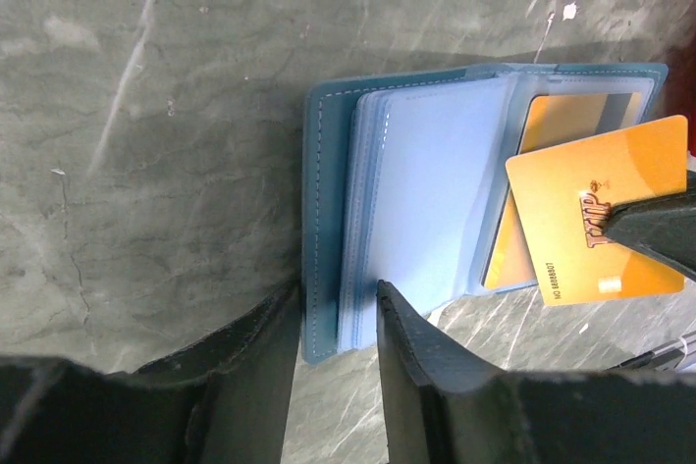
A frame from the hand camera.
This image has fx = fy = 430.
(1) Is the card holder at (x=339, y=324) to the left or right of the shiny gold VIP card at (x=573, y=179) in the image?
Solution: Left.
(2) Please state whether the shiny gold VIP card at (x=573, y=179) is down or up from the card holder at (x=339, y=324) in the image frame.
Solution: Up.
